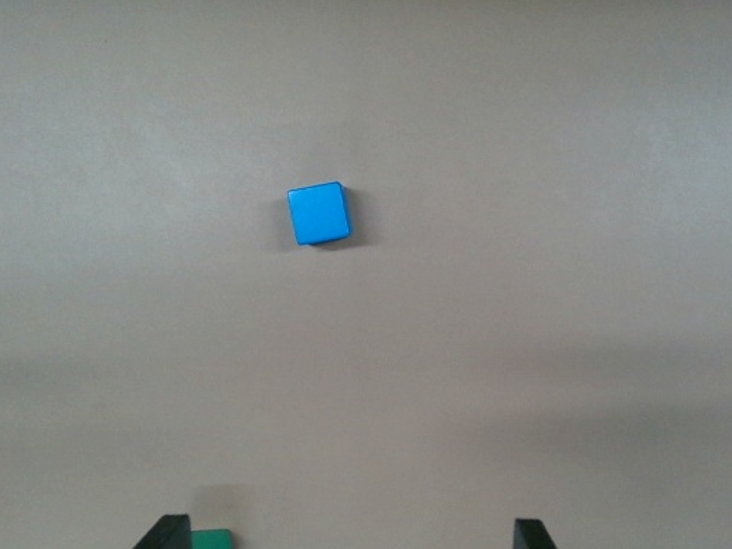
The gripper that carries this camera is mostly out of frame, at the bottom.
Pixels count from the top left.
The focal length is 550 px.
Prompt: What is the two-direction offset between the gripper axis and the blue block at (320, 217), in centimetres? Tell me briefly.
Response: Move 5.3 cm left and 12.5 cm up.

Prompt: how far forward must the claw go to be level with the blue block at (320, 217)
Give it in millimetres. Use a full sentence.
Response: The approach-axis offset between the TCP and the blue block at (320, 217) is 349 mm.

